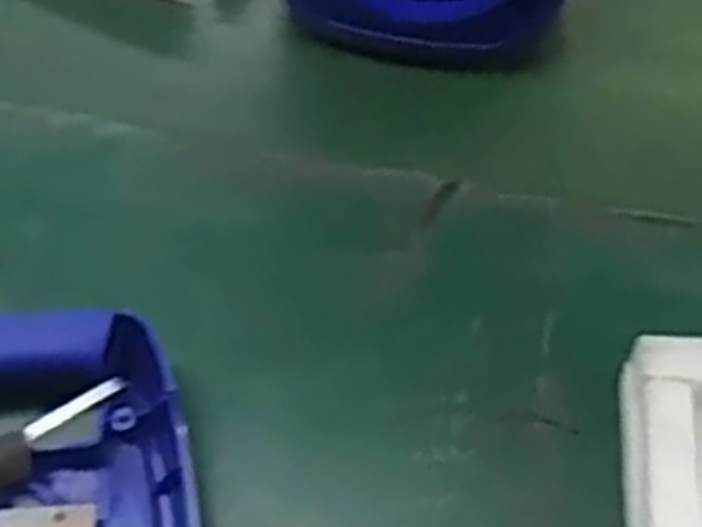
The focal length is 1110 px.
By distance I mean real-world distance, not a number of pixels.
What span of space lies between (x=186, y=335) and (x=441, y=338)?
0.13m

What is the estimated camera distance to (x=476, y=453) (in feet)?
1.71

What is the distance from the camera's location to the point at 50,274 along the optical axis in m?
0.58

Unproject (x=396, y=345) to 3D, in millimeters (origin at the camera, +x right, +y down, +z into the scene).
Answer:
(23, 40, 552)

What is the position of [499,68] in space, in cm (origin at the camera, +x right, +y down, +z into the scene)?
(8.8, -11.5, 64.0)

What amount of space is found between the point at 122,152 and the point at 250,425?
6.78 inches

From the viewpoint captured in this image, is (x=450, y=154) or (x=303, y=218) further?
(x=450, y=154)

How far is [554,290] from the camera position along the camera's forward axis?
562mm

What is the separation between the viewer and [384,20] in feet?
2.02

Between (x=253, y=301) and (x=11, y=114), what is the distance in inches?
7.06

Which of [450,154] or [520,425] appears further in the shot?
[450,154]

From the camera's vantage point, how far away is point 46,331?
0.52 metres

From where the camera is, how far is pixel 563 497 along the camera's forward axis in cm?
51.3

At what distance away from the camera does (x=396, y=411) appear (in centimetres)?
53.9

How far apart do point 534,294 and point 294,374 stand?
0.13 metres

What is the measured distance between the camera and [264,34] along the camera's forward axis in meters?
0.70

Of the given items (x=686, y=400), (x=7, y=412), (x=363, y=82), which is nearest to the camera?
(x=686, y=400)

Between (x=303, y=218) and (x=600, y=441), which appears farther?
(x=303, y=218)

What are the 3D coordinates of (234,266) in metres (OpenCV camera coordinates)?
(-0.060, 0.001, 0.580)

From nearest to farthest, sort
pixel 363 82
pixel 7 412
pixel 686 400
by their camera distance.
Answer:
1. pixel 686 400
2. pixel 7 412
3. pixel 363 82

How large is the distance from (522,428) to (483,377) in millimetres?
30

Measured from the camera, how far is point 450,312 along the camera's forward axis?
1.824 ft

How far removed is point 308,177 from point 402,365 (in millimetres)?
117
